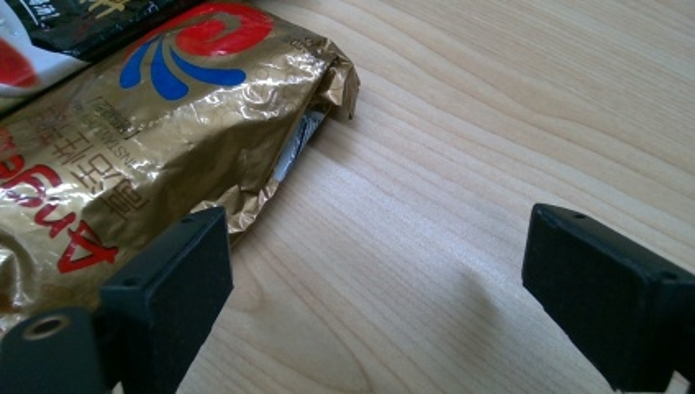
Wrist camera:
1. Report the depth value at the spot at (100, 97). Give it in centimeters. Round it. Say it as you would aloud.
Eleven centimetres.
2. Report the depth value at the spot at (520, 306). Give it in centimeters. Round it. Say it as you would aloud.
Eleven centimetres.
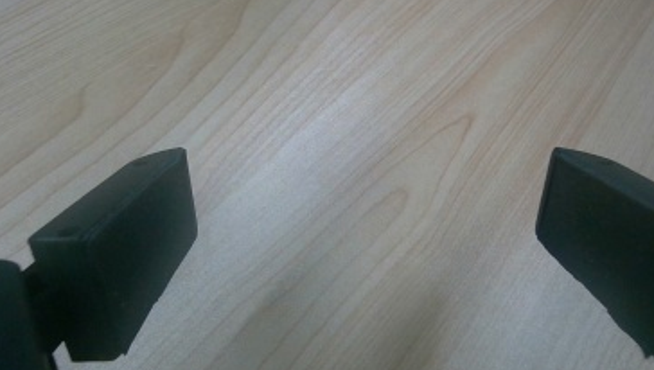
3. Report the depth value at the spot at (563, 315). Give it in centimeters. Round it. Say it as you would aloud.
Twelve centimetres.
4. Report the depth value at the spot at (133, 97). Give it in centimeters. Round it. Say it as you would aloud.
Seventeen centimetres.
